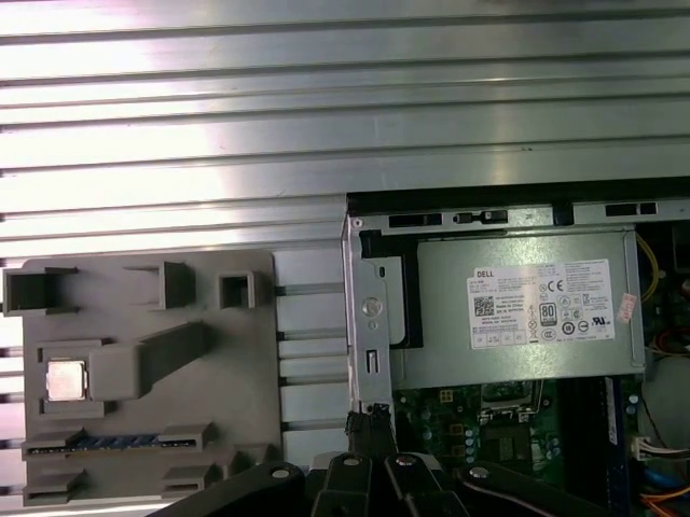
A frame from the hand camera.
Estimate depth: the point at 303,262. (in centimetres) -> 38.1
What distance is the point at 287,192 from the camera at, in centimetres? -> 38.3
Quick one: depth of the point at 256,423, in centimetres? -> 36.9
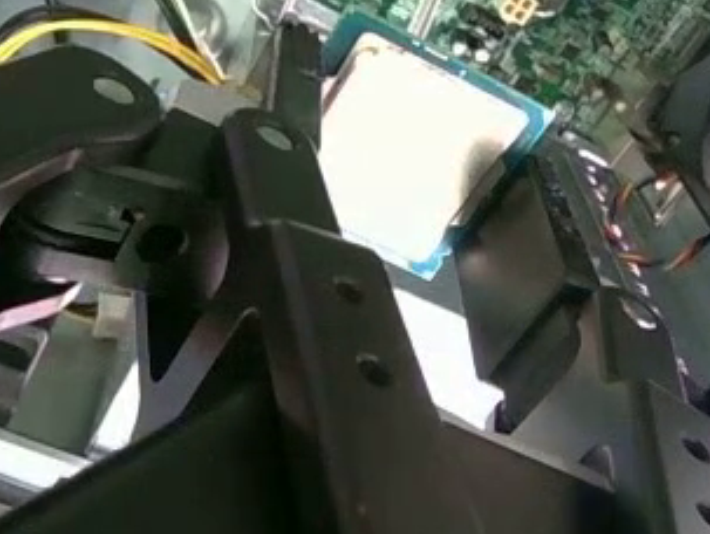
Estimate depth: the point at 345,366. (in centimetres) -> 7.9
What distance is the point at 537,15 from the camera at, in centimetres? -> 32.4
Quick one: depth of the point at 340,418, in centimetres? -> 7.4
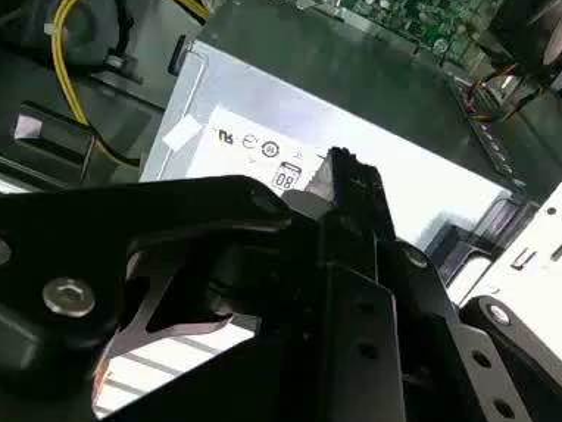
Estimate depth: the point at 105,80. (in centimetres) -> 36.8
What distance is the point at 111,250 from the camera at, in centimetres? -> 8.6
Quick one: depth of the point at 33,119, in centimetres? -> 22.7
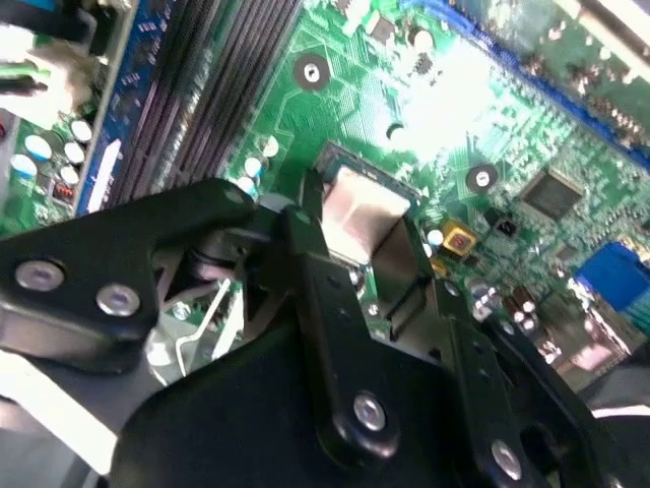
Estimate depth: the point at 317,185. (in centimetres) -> 13.9
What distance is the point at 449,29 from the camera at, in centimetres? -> 12.6
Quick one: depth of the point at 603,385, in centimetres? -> 13.8
